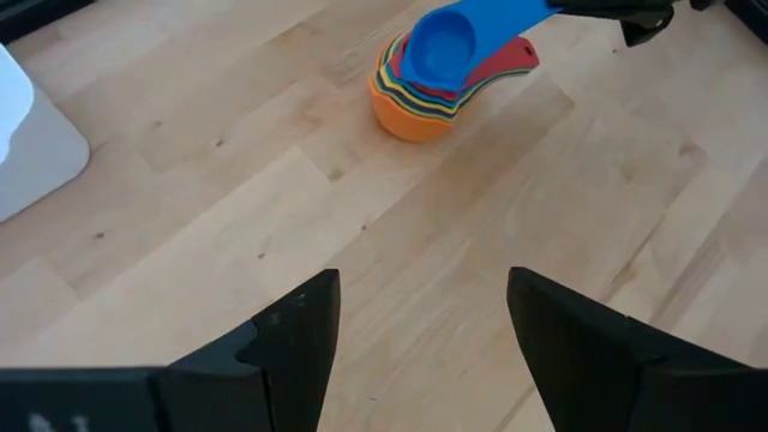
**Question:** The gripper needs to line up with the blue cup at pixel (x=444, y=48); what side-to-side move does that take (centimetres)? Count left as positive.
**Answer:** -3.0

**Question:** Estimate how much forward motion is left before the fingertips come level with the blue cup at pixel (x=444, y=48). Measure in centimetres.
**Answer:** 20.4

